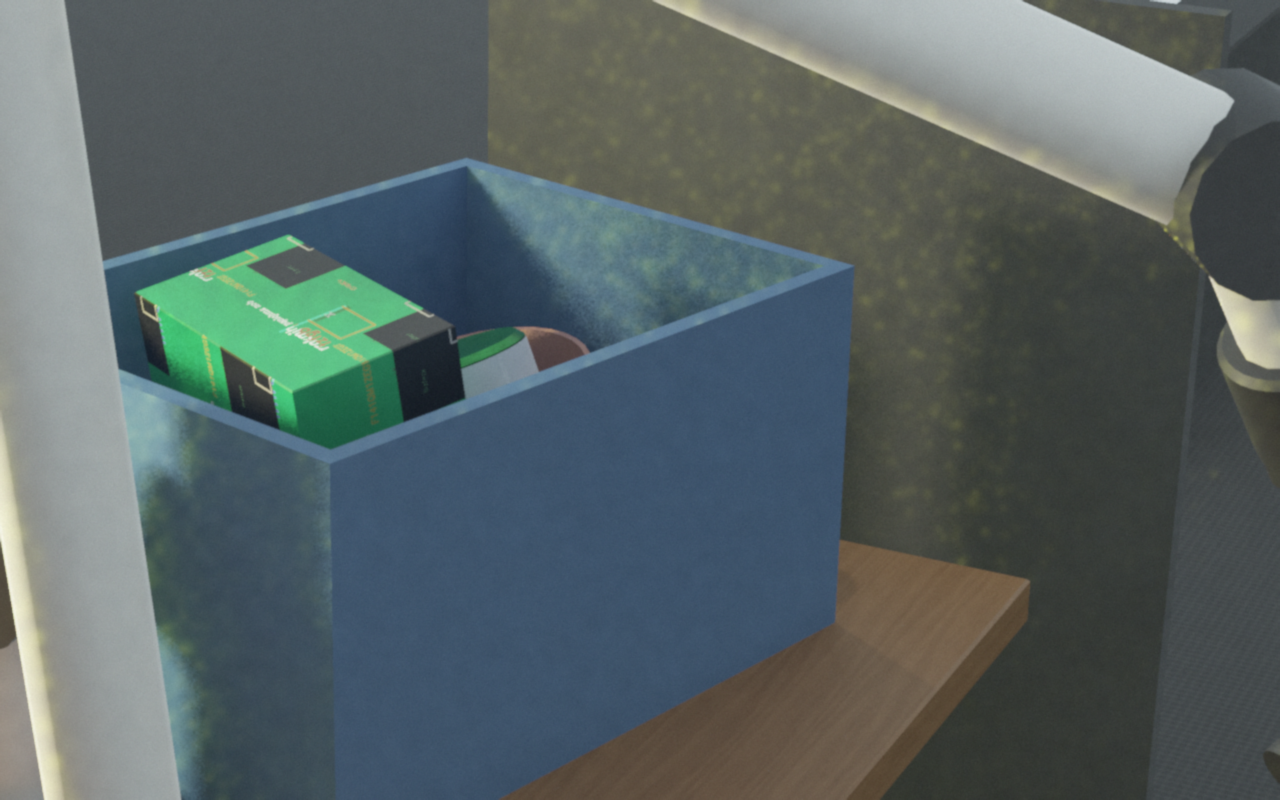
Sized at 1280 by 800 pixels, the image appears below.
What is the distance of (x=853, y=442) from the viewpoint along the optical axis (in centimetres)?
208.1

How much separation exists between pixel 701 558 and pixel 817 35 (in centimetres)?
57.4

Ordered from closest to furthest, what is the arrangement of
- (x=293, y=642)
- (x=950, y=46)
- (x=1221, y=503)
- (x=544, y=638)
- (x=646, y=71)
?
1. (x=950, y=46)
2. (x=293, y=642)
3. (x=544, y=638)
4. (x=646, y=71)
5. (x=1221, y=503)

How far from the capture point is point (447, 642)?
1365 mm

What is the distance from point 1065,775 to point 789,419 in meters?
0.657

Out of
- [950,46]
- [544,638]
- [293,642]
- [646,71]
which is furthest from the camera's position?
[646,71]

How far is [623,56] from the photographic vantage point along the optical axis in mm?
2061

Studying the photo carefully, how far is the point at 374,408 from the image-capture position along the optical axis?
140.7 centimetres

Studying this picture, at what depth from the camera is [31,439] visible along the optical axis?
1027 millimetres

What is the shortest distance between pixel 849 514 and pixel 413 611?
0.808m

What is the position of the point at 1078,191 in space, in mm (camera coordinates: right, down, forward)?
(305, -145, 1940)

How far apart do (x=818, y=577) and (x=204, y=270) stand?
0.392 meters

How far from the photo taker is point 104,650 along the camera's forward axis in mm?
1062

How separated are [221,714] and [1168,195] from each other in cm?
58.7

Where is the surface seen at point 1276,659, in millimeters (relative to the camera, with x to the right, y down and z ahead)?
(711, 290, 3113)

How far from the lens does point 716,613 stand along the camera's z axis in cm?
153.6

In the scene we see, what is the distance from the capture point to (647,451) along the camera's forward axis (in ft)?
4.757

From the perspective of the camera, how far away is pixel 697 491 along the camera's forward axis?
1.493 meters

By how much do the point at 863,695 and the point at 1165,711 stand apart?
151.8 cm

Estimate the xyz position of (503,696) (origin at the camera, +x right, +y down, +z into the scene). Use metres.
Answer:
(-0.069, 0.150, 1.410)

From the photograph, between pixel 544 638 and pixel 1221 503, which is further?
pixel 1221 503

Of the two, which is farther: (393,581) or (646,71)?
(646,71)

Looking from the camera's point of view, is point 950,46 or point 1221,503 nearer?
point 950,46
